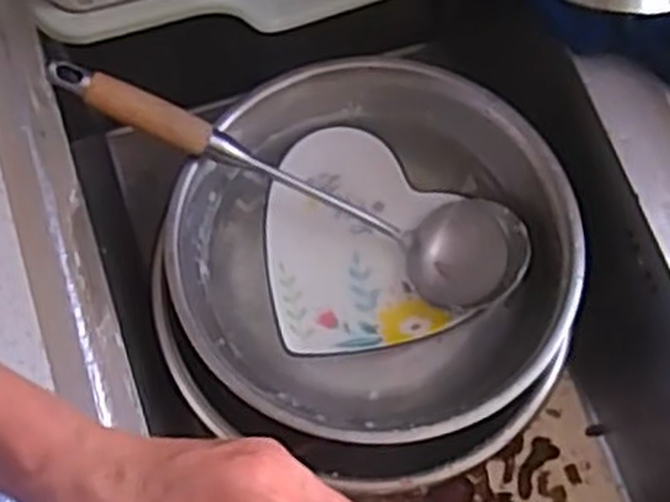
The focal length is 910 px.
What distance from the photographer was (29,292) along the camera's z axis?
0.57m

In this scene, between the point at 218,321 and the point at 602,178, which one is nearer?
the point at 218,321

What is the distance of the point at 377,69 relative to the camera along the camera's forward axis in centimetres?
69.8

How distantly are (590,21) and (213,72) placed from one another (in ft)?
1.25

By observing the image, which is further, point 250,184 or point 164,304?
point 250,184

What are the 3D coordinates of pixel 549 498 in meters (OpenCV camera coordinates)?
(0.176, 0.203, 0.757)

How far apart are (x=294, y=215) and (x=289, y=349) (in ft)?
0.35

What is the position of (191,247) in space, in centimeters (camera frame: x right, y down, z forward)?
(-10.5, -0.3, 66.4)

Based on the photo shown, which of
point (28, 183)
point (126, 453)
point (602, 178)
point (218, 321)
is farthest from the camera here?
point (602, 178)

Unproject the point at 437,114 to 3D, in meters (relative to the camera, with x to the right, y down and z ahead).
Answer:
(0.079, -0.106, 0.711)

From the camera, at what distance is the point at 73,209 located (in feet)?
1.95

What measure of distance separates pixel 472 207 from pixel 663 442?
273mm

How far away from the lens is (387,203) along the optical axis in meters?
0.72

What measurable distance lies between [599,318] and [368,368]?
305mm

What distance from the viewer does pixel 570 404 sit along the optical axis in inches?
30.59

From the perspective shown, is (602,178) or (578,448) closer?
(578,448)

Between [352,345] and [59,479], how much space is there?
37.5 cm

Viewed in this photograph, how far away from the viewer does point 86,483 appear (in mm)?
313

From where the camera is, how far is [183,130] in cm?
63.5

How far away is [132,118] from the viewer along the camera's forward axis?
2.067ft

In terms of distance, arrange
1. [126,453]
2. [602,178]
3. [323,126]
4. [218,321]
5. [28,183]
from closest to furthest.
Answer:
[126,453], [28,183], [218,321], [323,126], [602,178]

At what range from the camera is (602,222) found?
0.87m

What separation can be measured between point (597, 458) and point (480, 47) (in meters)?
0.39
